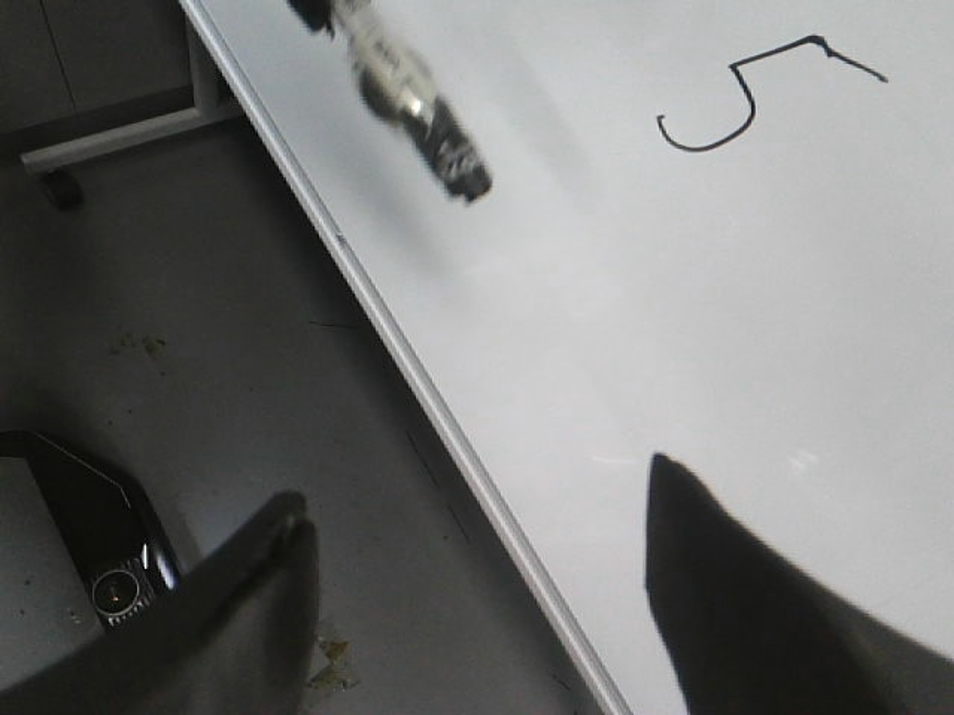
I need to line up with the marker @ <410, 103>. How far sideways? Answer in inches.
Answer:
1.0 to the left
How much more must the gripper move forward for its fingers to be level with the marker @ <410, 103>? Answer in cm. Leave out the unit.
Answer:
17.5
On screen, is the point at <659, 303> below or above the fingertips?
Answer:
above
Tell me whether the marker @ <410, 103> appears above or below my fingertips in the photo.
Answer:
above
